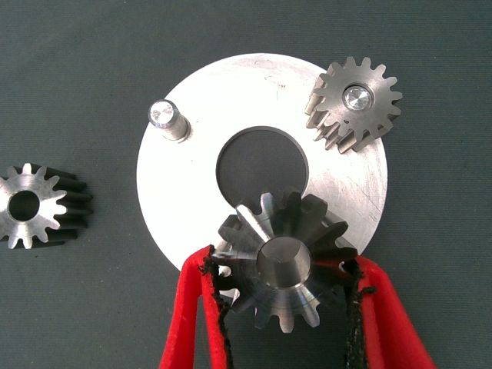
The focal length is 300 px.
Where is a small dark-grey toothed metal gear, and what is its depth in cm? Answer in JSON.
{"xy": [350, 109], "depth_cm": 13.9}
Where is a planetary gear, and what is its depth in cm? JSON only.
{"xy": [43, 209], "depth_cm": 14.2}
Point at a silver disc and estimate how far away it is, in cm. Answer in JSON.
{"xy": [262, 88], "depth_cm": 16.7}
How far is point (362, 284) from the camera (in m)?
0.079
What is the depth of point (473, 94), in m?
0.178
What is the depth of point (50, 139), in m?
0.172
